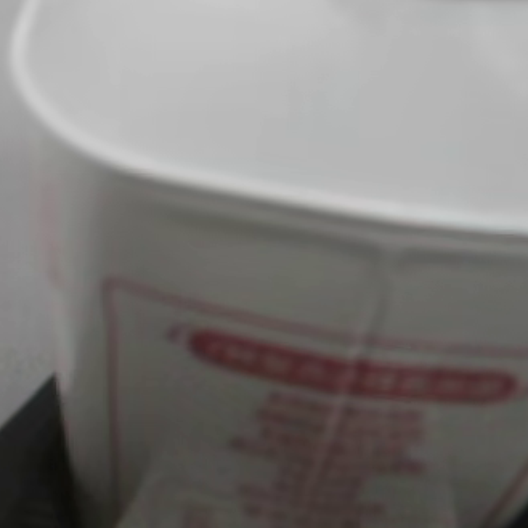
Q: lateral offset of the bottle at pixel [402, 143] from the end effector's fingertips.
Looks like 2.9 cm right.
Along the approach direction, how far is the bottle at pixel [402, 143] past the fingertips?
Around 7.0 cm to go.
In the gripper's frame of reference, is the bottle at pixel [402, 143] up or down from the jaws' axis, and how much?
You'd move 2.2 cm up.
